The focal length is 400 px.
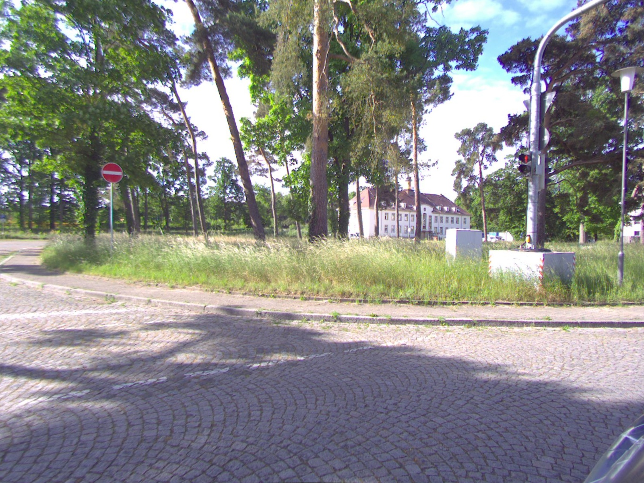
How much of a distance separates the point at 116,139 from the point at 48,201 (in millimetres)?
72947

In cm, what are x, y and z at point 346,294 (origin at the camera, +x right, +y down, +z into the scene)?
(55, 112, 890)

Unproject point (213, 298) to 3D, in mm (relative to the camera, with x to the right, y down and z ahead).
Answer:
(-2360, 1195, 8608)

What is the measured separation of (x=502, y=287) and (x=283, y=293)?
4.98 meters

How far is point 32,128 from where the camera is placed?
13.1 metres

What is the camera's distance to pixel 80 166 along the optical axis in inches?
627

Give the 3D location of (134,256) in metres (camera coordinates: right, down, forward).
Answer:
(-5.49, 0.42, 11.57)

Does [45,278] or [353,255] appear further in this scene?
[45,278]

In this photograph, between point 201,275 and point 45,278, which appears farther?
point 45,278

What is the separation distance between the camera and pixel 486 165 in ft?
243

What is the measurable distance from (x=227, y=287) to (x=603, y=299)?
28.0ft

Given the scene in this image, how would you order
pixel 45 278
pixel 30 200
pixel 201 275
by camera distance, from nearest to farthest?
pixel 201 275, pixel 45 278, pixel 30 200

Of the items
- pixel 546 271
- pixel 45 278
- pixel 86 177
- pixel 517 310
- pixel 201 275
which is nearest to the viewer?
pixel 517 310

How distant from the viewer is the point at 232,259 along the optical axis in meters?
10.2

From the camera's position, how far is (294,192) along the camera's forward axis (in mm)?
20776

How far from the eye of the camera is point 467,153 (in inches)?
2866

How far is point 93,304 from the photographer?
7991 millimetres

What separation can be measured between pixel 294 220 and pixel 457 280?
14643 mm

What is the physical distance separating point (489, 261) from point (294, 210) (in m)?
13.9

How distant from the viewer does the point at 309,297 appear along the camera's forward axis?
8.87m

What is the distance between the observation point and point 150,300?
27.7ft

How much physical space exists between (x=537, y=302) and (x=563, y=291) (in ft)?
2.64

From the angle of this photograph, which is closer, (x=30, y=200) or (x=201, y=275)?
(x=201, y=275)
